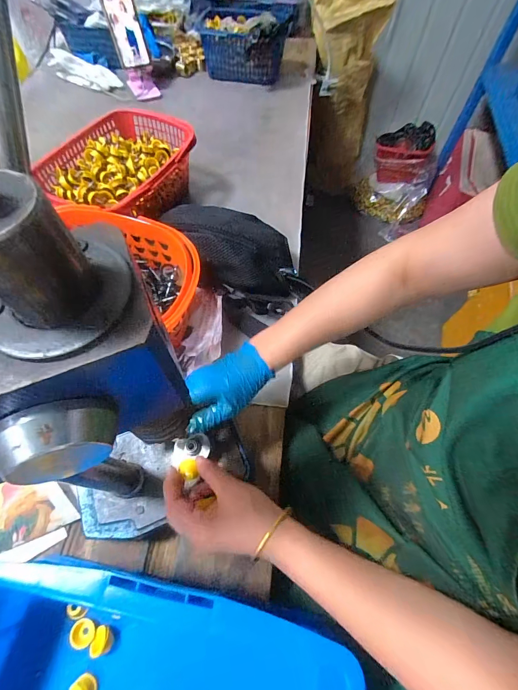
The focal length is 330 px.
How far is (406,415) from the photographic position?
0.38 meters

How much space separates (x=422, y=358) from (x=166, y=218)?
0.44 m

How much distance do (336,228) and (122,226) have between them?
48.90 inches

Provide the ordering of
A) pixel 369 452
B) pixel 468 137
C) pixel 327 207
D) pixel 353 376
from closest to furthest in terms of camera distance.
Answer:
pixel 369 452 → pixel 353 376 → pixel 468 137 → pixel 327 207

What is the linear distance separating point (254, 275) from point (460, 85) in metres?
1.31

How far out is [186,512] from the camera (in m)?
0.31

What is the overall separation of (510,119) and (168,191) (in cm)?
113.9

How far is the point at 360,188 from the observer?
1458mm

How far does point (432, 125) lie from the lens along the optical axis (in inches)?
51.86

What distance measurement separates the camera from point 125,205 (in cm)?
51.0

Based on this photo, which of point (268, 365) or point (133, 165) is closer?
point (268, 365)

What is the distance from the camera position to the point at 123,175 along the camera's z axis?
534 mm

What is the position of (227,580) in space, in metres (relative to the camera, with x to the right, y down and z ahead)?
(-0.036, 0.270, 0.376)

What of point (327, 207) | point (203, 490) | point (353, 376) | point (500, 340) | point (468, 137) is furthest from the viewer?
point (327, 207)

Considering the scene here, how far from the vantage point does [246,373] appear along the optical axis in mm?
377

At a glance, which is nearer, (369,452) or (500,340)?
(500,340)

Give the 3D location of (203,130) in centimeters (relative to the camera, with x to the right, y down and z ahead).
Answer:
(-13.3, -51.3, 78.7)

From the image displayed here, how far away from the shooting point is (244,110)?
0.86 meters

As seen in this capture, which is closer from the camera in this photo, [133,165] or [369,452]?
[369,452]

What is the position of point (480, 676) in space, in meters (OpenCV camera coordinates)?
(0.150, 0.225, 0.222)

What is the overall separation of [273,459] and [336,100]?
133.0cm

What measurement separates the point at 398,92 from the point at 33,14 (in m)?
1.23

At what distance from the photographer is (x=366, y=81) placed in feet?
3.86
